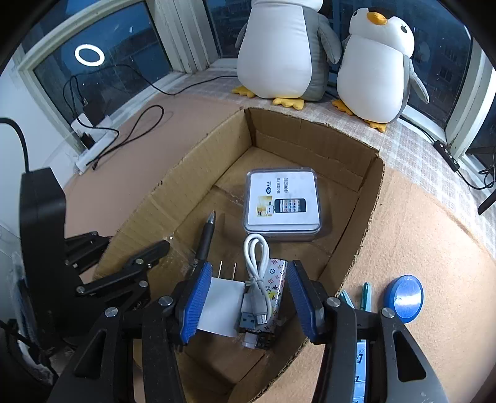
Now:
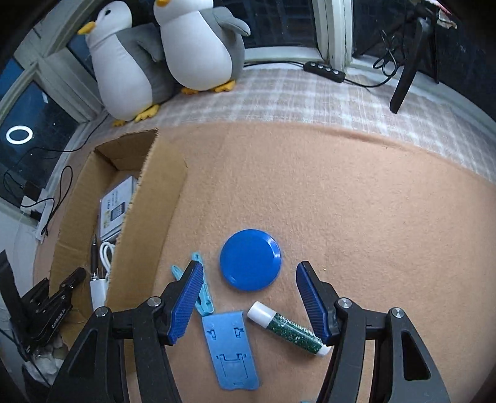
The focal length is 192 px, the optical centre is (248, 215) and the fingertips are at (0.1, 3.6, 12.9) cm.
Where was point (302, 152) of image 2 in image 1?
[437, 225]
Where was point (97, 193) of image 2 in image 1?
[224, 159]
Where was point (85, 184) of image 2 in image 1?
[219, 142]
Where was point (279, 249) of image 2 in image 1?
[422, 294]
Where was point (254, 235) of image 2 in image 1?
[413, 280]
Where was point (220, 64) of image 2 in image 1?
[392, 107]
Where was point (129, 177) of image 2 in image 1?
[305, 170]
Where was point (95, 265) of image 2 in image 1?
[205, 251]
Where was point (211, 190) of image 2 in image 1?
[380, 228]
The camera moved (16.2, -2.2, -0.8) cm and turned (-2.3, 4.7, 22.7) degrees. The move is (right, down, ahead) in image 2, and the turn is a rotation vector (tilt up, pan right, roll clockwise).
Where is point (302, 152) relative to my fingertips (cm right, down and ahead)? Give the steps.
In image 1: (437, 225)
Lens distortion: too large to triangulate
Estimated depth ≈ 18.2 cm
Right of the camera ≈ 5.5 cm
Down from the camera ≈ -6.4 cm
From the fingertips = (right, down, depth) - fingertips = (5.5, -6.4, 18.2) - (0.1, 3.6, 12.9) = (5.4, -10.0, 5.3) cm
Between the fingers? no
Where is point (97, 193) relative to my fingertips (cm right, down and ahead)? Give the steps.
In image 1: (224, 159)
Lens distortion: too large to triangulate
Estimated depth ≈ 22.6 cm
Right of the camera ≈ -23.3 cm
Down from the camera ≈ -3.3 cm
From the fingertips = (right, down, depth) - fingertips = (-23.3, -3.3, 22.6) - (0.1, 3.6, 12.9) = (-23.4, -6.9, 9.7) cm
Between the fingers? no
